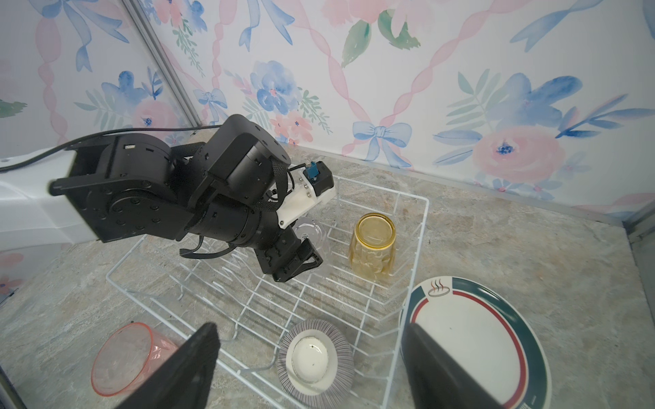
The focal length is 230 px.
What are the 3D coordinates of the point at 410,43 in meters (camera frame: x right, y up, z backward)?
(0.184, 0.277, -0.419)

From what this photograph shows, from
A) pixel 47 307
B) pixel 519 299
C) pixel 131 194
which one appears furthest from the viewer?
pixel 47 307

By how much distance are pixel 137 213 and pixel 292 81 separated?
507mm

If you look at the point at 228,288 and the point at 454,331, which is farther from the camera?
the point at 228,288

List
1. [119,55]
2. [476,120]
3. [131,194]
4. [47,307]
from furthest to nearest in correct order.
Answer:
[119,55] → [47,307] → [476,120] → [131,194]

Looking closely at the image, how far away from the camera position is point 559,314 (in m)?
0.359

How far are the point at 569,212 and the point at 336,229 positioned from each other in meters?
0.476

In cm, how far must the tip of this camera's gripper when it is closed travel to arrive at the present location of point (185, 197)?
16.8

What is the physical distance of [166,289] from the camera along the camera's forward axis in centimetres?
47.5

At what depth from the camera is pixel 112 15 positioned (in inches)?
23.89

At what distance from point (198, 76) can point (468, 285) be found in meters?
0.859

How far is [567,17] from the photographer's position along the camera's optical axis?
12.58 inches

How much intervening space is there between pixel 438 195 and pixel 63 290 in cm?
86.1

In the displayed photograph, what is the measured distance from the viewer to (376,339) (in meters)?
0.372

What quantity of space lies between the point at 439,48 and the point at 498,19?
0.269 feet

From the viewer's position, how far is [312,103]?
60.2 centimetres

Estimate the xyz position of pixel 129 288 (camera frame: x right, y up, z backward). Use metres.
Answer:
(-0.383, -0.167, -0.488)

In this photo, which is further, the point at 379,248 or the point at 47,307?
the point at 47,307

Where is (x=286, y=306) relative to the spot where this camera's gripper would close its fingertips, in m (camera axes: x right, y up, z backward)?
(-0.041, -0.125, -0.326)

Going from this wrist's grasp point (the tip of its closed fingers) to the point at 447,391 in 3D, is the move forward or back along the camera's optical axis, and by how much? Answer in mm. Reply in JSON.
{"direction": "back", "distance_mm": 29}

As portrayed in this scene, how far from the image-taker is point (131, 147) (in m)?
0.200

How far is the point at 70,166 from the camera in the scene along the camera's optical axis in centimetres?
17.7

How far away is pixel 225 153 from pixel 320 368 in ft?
0.876

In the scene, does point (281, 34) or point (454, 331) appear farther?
point (281, 34)

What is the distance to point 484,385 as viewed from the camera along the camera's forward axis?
30.0 centimetres

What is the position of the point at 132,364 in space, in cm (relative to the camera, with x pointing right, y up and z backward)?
(-24.4, -20.7, -31.7)

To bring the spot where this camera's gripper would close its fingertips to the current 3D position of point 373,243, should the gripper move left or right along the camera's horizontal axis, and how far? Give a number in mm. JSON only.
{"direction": "right", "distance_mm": 98}
